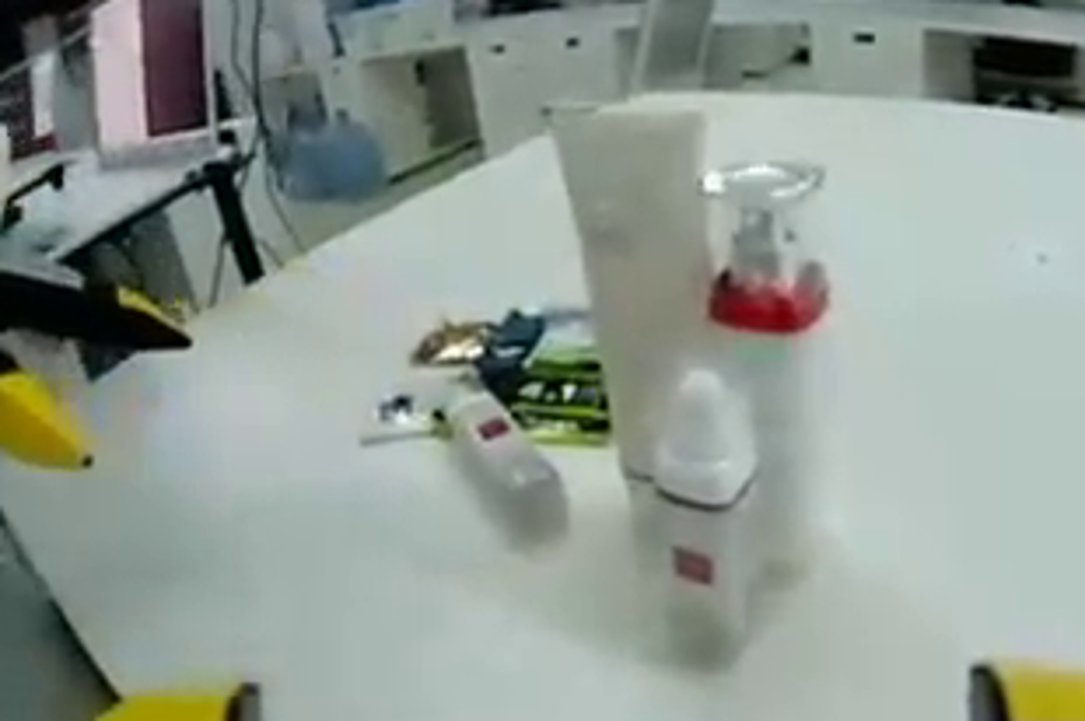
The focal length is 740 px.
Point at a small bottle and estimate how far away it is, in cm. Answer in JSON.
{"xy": [705, 456], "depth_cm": 22.1}
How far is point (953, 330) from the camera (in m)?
0.44
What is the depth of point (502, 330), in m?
0.52
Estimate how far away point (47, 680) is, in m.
0.26
